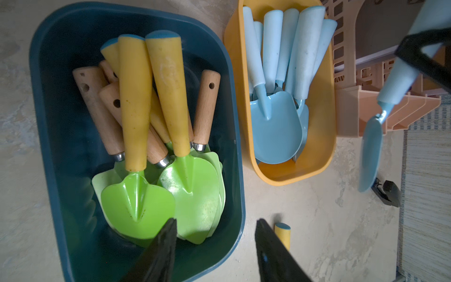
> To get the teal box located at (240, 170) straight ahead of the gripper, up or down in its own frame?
down
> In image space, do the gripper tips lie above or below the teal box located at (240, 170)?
below
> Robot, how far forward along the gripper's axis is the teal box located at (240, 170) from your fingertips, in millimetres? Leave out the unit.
78
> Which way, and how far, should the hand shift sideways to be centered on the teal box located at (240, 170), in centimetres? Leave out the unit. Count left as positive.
-2.4
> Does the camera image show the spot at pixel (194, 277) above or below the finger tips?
below
